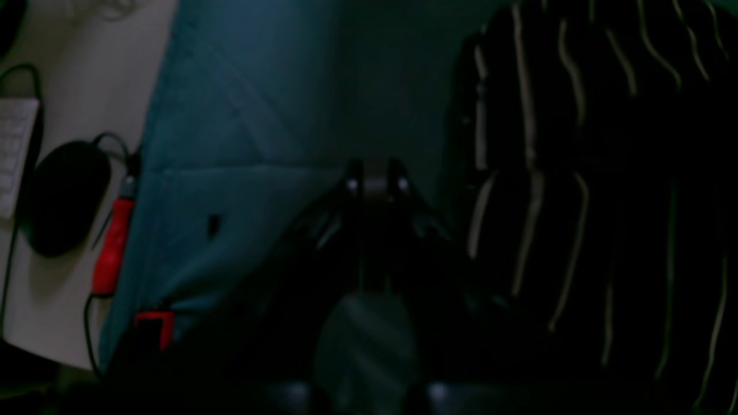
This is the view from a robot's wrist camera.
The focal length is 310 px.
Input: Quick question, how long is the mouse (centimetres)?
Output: 10.5
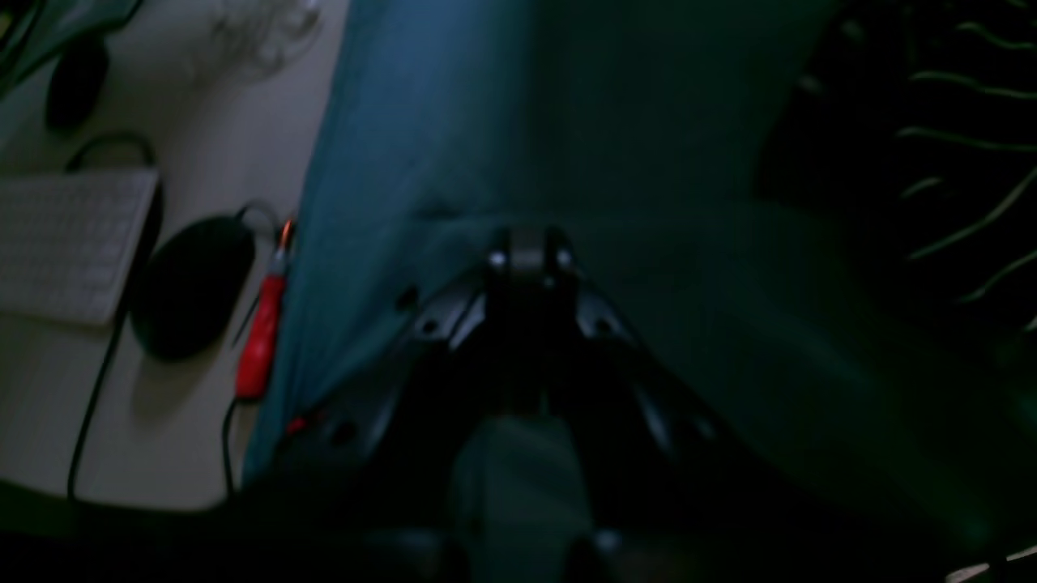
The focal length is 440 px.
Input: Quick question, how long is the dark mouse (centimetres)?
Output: 10.9
